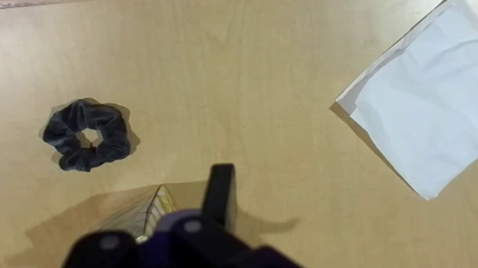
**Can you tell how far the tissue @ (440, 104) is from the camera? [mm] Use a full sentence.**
The estimated depth of the tissue @ (440, 104) from the camera is 622 mm.

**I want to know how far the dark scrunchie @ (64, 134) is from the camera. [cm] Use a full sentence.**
The camera sees the dark scrunchie @ (64, 134) at a depth of 58.8 cm.

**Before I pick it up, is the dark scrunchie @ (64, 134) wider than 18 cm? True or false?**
False

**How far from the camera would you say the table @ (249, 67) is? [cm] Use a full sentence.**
The camera is separated from the table @ (249, 67) by 59.3 cm.

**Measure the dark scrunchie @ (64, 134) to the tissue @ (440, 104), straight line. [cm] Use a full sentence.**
The dark scrunchie @ (64, 134) and the tissue @ (440, 104) are 48.6 cm apart.

